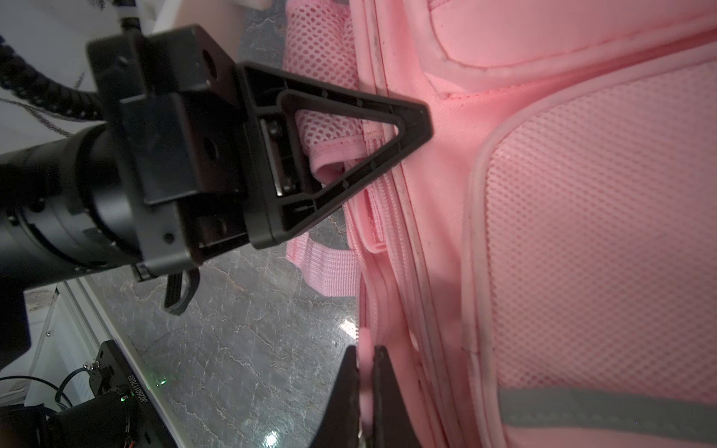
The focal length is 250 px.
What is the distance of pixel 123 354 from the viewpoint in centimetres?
36.5

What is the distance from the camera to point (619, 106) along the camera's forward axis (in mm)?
77

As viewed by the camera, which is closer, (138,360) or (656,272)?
(656,272)

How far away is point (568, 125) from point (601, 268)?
44mm

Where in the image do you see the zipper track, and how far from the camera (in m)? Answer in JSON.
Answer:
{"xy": [391, 217], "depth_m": 0.121}

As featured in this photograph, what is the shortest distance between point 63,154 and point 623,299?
19.7cm

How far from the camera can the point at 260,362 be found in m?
0.254

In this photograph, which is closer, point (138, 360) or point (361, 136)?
point (361, 136)

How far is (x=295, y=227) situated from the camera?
10.2 cm

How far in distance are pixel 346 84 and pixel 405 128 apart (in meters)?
0.036

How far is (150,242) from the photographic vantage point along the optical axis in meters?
0.073

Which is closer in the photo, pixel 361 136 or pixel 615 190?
pixel 615 190

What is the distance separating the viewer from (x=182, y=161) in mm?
73

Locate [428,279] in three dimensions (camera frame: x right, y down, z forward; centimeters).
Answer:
(3.2, 2.7, 12.3)

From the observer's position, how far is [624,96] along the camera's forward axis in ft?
0.252

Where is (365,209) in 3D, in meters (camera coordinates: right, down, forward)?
(0.002, -0.005, 0.129)

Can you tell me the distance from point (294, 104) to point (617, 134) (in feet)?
0.374

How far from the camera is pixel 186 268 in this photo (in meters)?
0.077
